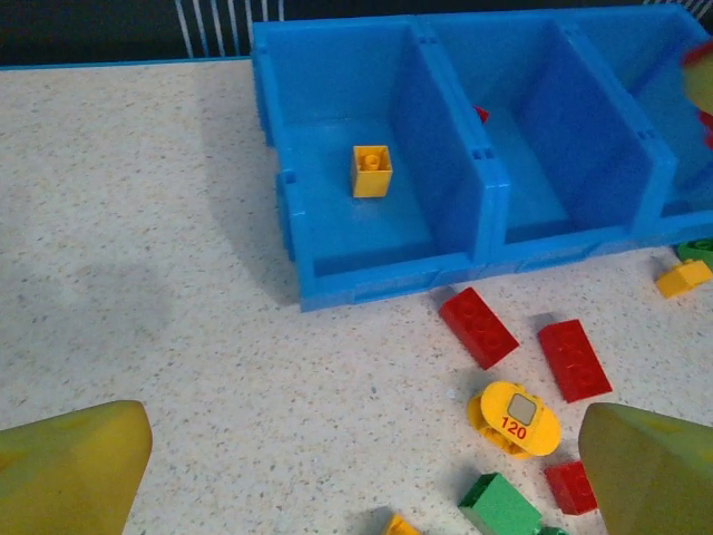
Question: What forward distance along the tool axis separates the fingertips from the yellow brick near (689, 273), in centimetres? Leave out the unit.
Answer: 29.3

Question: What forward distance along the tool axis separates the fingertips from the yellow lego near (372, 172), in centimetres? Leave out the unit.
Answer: 33.0

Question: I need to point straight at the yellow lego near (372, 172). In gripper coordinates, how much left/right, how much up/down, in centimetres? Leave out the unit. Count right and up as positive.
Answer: (+0.7, -3.1)

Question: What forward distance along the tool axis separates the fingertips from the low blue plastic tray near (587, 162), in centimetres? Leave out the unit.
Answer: 35.7

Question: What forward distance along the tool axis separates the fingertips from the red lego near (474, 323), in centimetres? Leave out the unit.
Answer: 23.6

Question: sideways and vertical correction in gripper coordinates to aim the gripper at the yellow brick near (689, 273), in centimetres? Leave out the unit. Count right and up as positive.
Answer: (+30.4, -11.5)

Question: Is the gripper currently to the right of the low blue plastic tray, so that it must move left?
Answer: no

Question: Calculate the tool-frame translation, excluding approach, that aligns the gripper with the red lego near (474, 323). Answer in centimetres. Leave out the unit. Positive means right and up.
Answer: (+9.3, -13.4)

